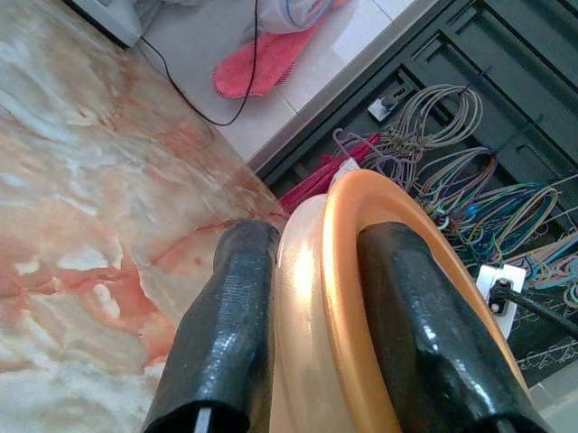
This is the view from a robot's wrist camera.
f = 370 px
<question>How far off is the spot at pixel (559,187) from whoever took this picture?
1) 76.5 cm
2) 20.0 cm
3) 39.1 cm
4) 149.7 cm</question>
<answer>1) 76.5 cm</answer>
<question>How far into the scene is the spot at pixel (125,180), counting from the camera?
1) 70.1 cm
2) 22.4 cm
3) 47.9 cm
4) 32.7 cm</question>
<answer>4) 32.7 cm</answer>
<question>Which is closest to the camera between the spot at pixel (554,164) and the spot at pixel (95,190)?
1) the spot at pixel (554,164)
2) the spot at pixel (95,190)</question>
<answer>2) the spot at pixel (95,190)</answer>
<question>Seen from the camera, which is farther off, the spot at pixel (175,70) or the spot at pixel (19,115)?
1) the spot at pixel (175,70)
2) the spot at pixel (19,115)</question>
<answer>1) the spot at pixel (175,70)</answer>
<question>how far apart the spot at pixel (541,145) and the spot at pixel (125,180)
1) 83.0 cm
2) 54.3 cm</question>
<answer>1) 83.0 cm</answer>
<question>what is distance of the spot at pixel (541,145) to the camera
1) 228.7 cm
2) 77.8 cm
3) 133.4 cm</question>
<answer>2) 77.8 cm</answer>
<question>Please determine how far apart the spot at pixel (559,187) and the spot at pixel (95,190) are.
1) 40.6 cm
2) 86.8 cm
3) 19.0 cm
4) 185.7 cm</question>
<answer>2) 86.8 cm</answer>
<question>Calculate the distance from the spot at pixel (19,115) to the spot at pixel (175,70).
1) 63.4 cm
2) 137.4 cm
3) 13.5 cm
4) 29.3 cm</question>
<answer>1) 63.4 cm</answer>
